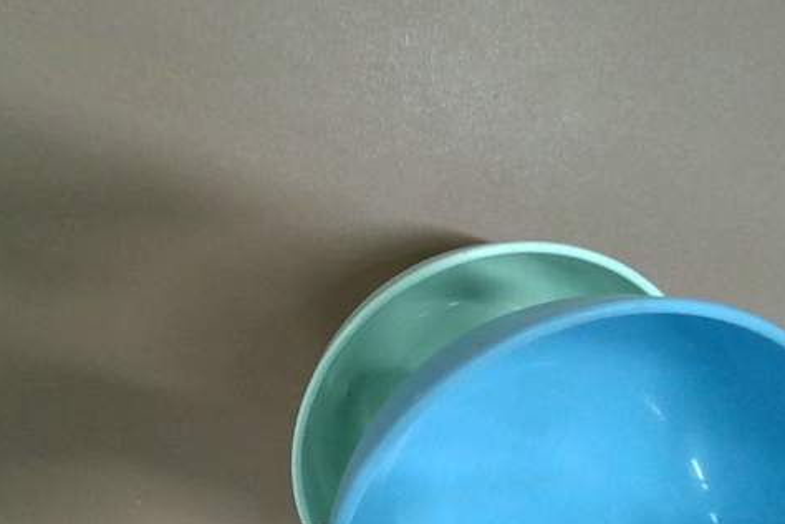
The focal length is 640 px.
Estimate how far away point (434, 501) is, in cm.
17.1
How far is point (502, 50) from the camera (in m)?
0.21
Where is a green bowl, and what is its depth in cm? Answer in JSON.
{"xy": [459, 291], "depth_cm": 21.5}
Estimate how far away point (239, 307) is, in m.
0.23
